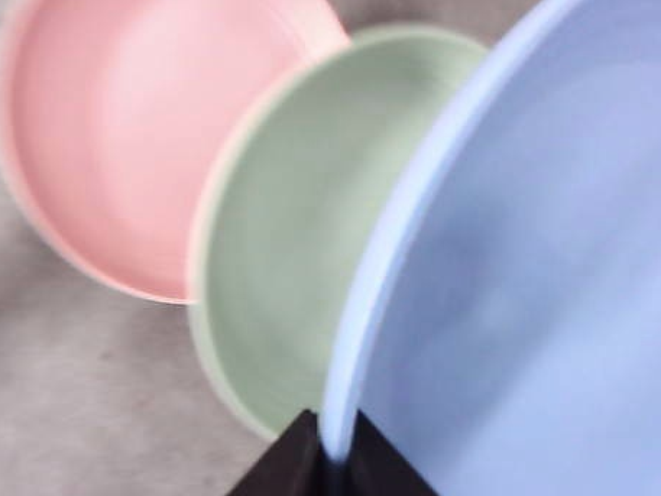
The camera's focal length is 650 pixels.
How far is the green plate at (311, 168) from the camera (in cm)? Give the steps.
Real size ≈ 16.0 cm
Edge pixels: (218, 394), (391, 26)
Size in the image = √((391 − 218)² + (394 − 26)²) = 407 px
Depth = focal length × real size ÷ size in the image = 650 × 16.0 ÷ 407 = 25.6 cm
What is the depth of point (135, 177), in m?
0.38
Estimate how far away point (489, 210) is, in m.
0.16
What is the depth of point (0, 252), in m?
0.48
